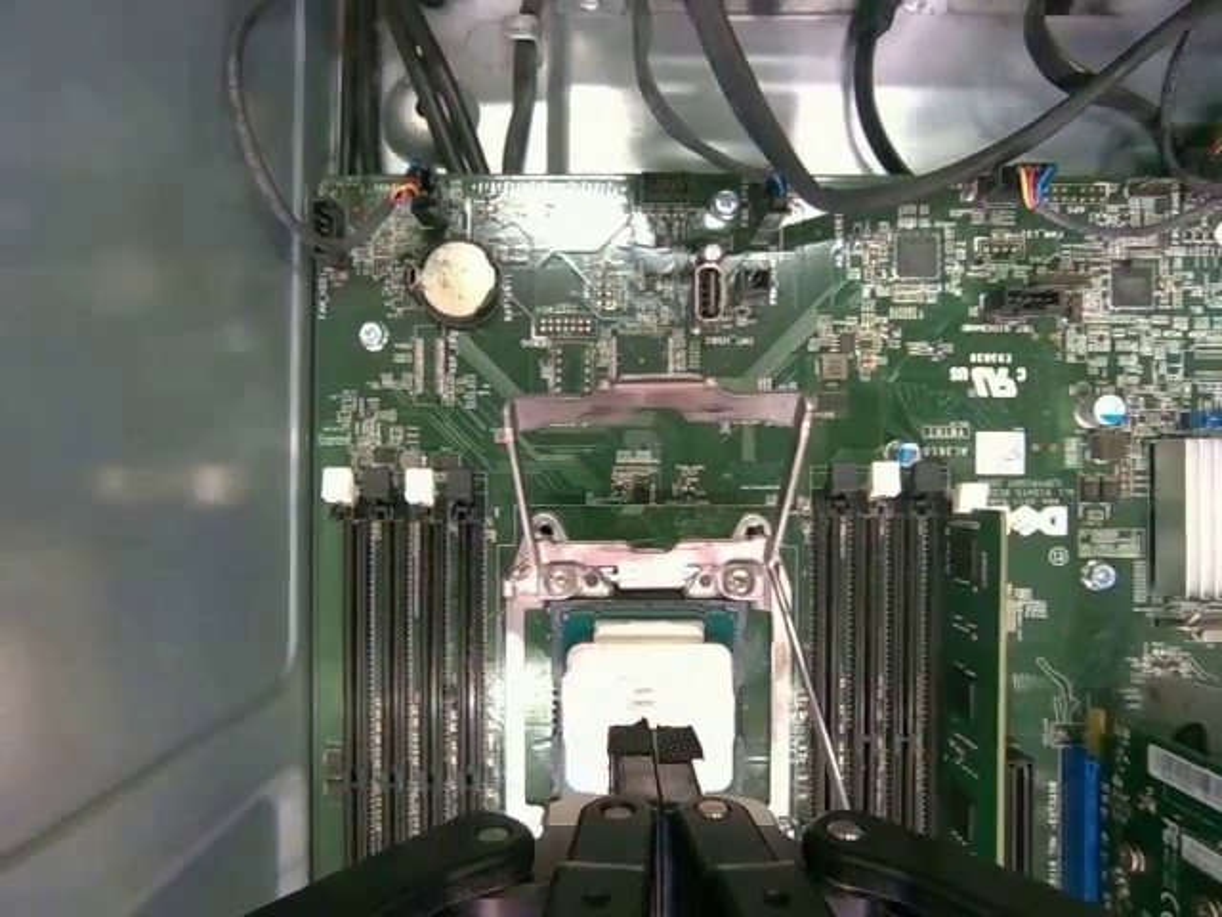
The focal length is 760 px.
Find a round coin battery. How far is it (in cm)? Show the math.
Pixel: (461, 285)
Opposite edges: (428, 251), (488, 312)
Span in the image = sqrt((488 - 428)**2 + (312 - 251)**2) = 86 px
True span ~ 2.3 cm
Distance from the camera = focal length * true span / span in the image = 760 * 2.3 / 86 = 20.3 cm
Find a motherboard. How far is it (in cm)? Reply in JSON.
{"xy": [898, 365], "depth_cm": 20.4}
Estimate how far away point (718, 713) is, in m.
0.195
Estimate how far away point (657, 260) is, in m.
0.205
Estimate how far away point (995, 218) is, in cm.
20.3
